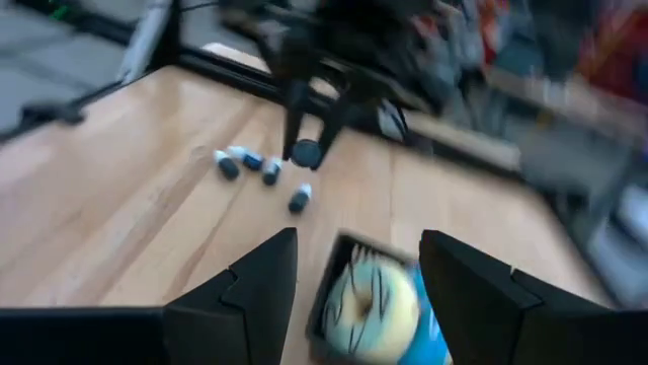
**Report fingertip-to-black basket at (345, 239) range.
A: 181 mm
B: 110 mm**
A

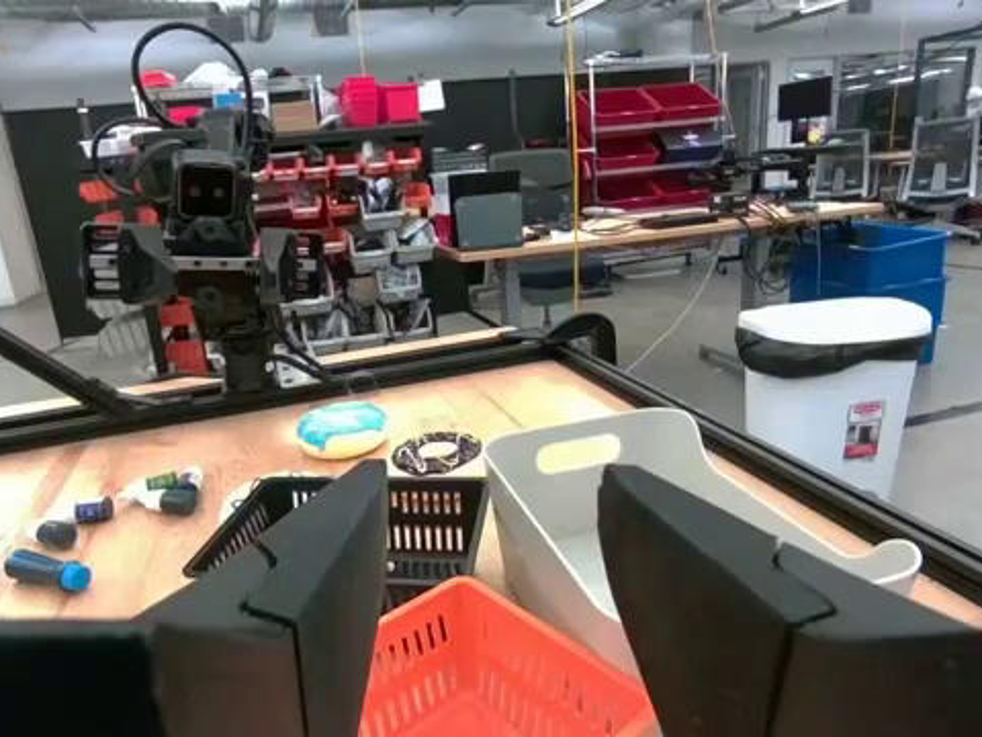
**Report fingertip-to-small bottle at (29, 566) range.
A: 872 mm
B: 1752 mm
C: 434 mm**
C

